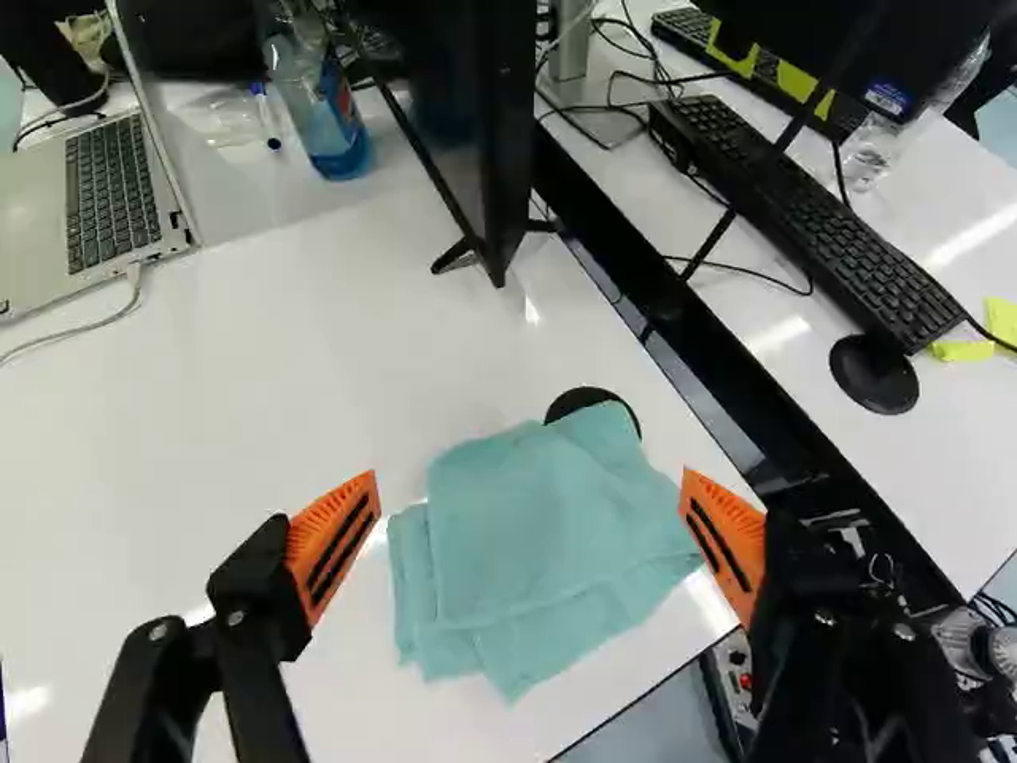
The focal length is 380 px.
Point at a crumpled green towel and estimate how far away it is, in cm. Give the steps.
Location: (539, 541)
Opposite edges: (394, 629), (653, 468)
Span in pixels = √((653 − 394)² + (629 − 468)²) = 305 px
Real span ≈ 23.4 cm
Distance from the camera = focal length × real span / span in pixels = 380 × 23.4 / 305 = 29.2 cm
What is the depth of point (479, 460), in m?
0.31
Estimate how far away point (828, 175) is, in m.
0.49
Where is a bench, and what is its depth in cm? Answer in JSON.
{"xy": [239, 398], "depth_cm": 35.5}
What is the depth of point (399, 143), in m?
0.51
